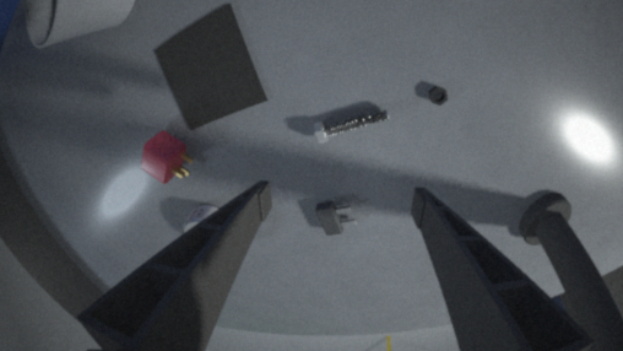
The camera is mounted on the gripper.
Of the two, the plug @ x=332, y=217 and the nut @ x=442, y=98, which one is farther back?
the plug
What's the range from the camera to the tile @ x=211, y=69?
23.3 centimeters
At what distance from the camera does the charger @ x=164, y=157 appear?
25.8 centimeters
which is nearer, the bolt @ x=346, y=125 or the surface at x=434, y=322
the bolt @ x=346, y=125
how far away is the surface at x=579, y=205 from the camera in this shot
23.8 centimeters
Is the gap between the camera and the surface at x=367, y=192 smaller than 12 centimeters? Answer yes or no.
no
